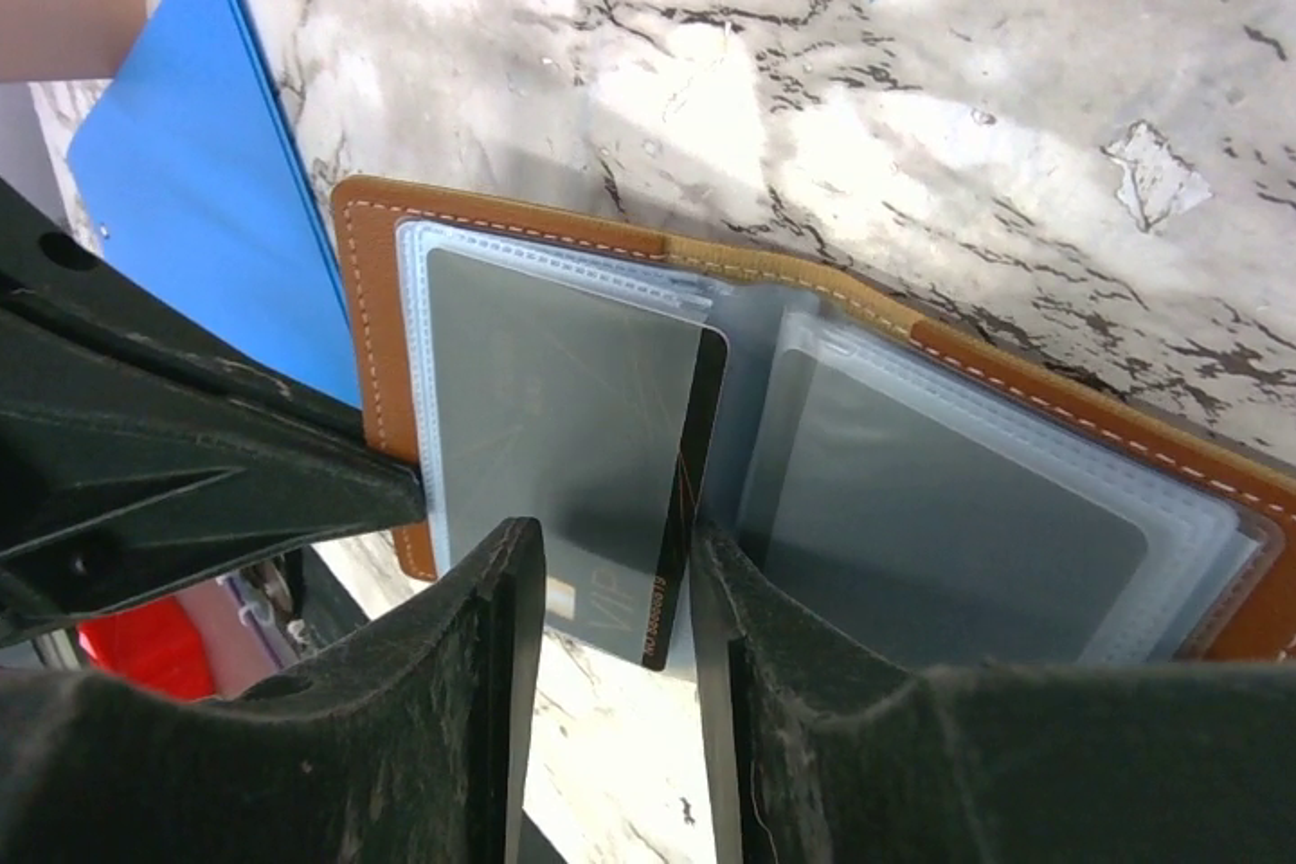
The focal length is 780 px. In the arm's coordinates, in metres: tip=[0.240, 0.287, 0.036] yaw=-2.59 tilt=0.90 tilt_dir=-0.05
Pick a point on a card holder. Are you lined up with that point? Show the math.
Card holder: pixel (1259, 598)
Spot straight below the gripper: (614, 535)
Offset right in the picture ≈ 0.093 m
Offset up in the picture ≈ 0.023 m (measured in the arm's xy plane; from this camera angle, the point appears below the landing spot)
Picture right, in the arm's axes = (cos(yaw), sin(yaw)) = (cos(-2.59), sin(-2.59)) = (-0.852, -0.524)
Picture up, in the arm's axes = (-sin(yaw), cos(yaw)) = (0.524, -0.852)
Move = offset right × picture right + offset up × picture up = 0.093 × (-0.852, -0.524) + 0.023 × (0.524, -0.852) = (-0.067, -0.068) m
Target = tip + move = (0.240, 0.287) + (-0.067, -0.068) = (0.173, 0.219) m
Length of the move = √((-0.067)² + (-0.068)²) = 0.095 m
Lined up (within 0.02 m)? 0.095 ≥ 0.02, so no
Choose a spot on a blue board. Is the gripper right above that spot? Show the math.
Blue board: pixel (184, 157)
Spot straight below the gripper: (614, 535)
Offset right in the picture ≈ -0.246 m
Offset up in the picture ≈ 0.058 m
Picture right, in the arm's axes = (cos(yaw), sin(yaw)) = (cos(-2.59), sin(-2.59)) = (-0.852, -0.524)
Picture up, in the arm's axes = (-sin(yaw), cos(yaw)) = (0.524, -0.852)
Move = offset right × picture right + offset up × picture up = -0.246 × (-0.852, -0.524) + 0.058 × (0.524, -0.852) = (0.240, 0.079) m
Target = tip + move = (0.240, 0.287) + (0.240, 0.079) = (0.480, 0.366) m
Length of the move = √(0.240² + 0.079²) = 0.253 m
Lined up (within 0.02 m)? 0.253 ≥ 0.02, so no
